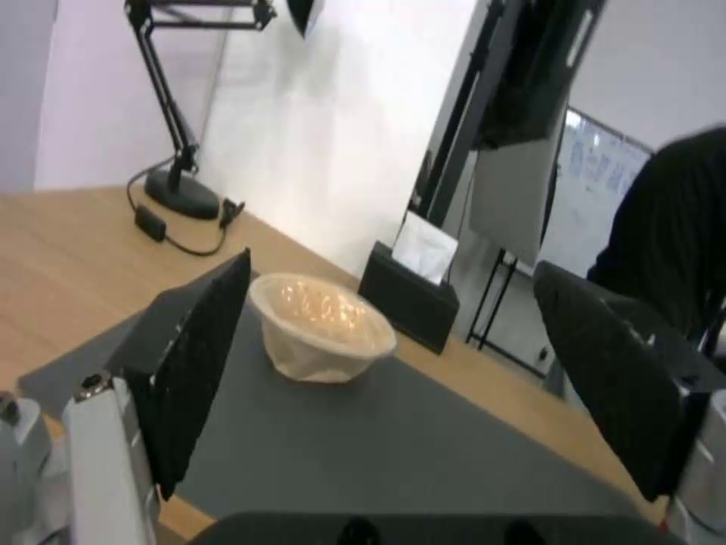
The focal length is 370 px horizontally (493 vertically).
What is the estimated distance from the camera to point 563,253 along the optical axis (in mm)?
2696

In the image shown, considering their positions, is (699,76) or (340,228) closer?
(340,228)

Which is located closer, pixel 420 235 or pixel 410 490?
pixel 410 490

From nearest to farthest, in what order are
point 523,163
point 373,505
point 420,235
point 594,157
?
point 373,505 < point 420,235 < point 523,163 < point 594,157

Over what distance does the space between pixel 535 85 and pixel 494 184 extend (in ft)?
3.93

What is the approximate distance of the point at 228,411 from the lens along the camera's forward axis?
14.42 inches

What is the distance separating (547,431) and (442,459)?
33.3cm

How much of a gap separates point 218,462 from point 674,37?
3.51 metres

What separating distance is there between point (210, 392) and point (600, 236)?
10.011ft

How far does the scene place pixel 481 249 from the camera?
9.988 ft

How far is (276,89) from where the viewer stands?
2.842 ft

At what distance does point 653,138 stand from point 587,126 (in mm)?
575

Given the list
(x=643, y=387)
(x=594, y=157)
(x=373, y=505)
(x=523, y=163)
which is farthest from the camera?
(x=594, y=157)

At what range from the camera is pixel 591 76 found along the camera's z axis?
2.70 meters

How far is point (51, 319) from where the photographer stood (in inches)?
13.86

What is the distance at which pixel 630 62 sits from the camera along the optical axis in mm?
2635

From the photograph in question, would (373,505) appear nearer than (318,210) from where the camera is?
Yes

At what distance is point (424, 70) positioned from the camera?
0.81 m

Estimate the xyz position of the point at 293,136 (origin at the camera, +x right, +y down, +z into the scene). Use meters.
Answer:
(-0.165, -0.252, 0.876)

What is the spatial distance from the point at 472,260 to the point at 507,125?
7.367 feet

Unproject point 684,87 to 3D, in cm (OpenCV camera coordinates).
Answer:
(228.0, -101.2, 258.1)

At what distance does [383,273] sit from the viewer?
0.74 metres

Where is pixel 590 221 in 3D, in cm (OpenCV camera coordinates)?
(161.8, -30.0, 260.3)
